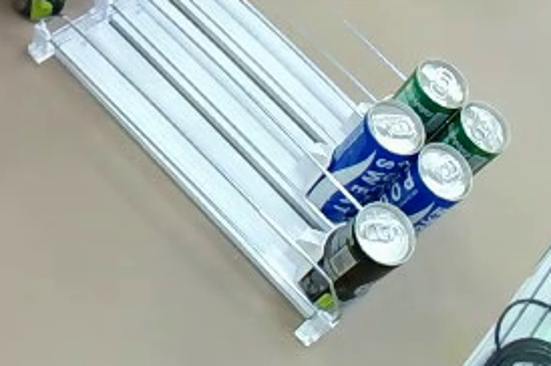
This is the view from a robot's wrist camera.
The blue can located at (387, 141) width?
5.2 centimeters.

